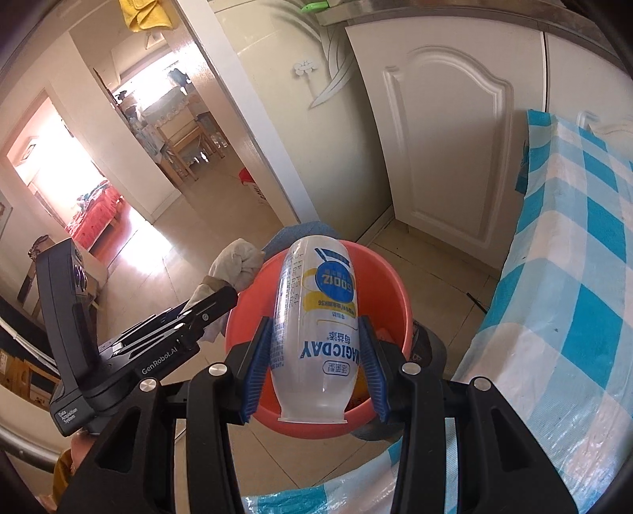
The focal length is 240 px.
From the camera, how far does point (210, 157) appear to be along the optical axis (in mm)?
2307

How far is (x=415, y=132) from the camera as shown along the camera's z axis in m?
0.47

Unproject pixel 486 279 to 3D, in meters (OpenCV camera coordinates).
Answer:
(0.538, 0.057, 0.646)

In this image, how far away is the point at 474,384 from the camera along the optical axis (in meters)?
0.06

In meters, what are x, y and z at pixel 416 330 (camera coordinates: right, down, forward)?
(0.182, 0.128, 0.412)

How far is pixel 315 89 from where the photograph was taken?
47.7 cm

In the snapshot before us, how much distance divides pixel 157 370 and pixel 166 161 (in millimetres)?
2498

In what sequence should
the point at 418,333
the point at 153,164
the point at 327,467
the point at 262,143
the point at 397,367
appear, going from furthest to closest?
1. the point at 153,164
2. the point at 327,467
3. the point at 262,143
4. the point at 418,333
5. the point at 397,367

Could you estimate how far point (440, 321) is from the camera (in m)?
0.65

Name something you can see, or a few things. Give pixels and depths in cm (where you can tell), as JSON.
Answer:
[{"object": "wad", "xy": [237, 265], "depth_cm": 19.1}, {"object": "blue-and-white checked cloth", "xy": [573, 276]}, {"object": "pink plastic basin", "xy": [395, 288], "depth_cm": 23.7}, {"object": "white plastic bottle", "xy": [317, 312], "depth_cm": 9.8}]

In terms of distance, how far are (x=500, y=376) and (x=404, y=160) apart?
58.7 centimetres

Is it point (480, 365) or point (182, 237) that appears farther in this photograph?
point (182, 237)

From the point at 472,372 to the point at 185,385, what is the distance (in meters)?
0.14

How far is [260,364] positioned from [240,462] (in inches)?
32.02

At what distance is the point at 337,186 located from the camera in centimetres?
68.5

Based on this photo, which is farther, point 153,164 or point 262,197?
point 153,164

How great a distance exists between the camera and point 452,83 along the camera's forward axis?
300mm

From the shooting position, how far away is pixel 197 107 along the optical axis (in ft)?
5.73
